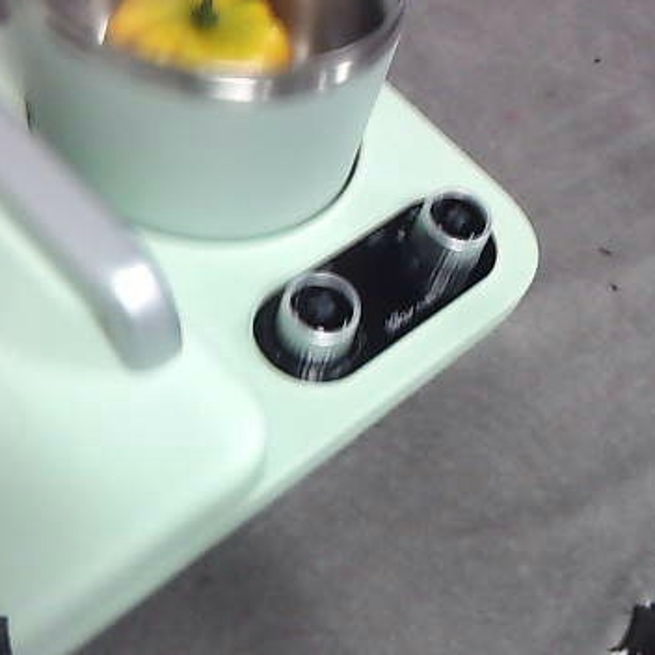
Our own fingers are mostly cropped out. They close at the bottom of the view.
Q1. sideways offset the knob at pixel <451, 227> vs gripper
A1. Right 5.7 cm.

Q2. Is the knob at pixel <451, 227> higher or lower than the gripper's aim point in the wrist camera, and by what distance?
A2. Up 2.4 cm.

Q3. how much further forward from the gripper tips to the knob at pixel <451, 227>
A3. Approx. 28.5 cm.

